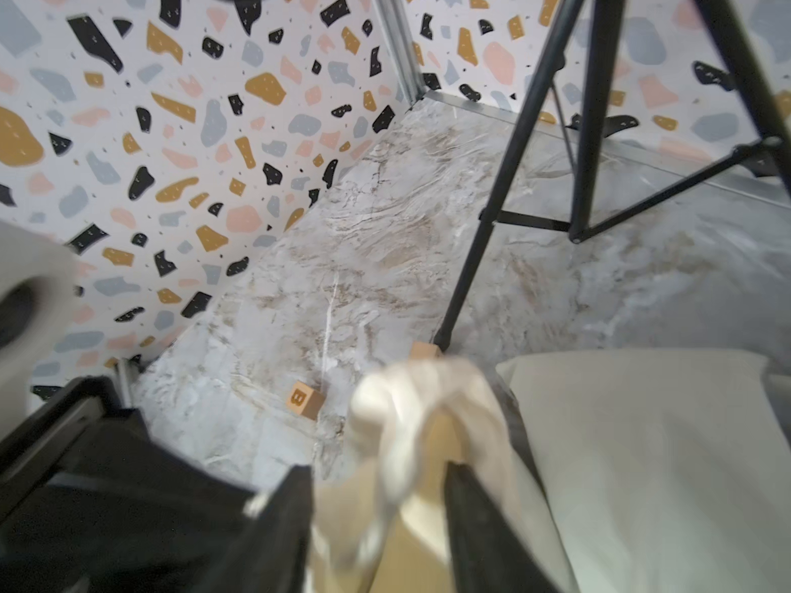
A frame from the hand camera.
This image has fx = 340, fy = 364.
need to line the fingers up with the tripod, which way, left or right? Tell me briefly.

From what I can see, right.

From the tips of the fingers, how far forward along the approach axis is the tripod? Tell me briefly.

181 mm or so.

